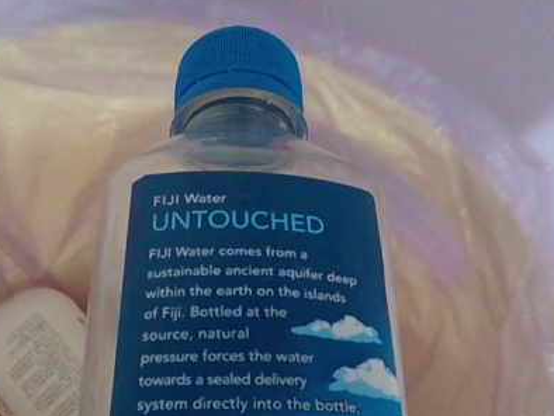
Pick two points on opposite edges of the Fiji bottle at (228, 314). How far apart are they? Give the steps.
Real span ~ 4.4 cm
Endpoints: (89, 314), (394, 314)
Apparent span = 394 - 89 = 305 px
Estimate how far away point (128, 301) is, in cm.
7.4
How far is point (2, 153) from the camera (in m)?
0.212
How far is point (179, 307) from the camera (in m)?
0.072
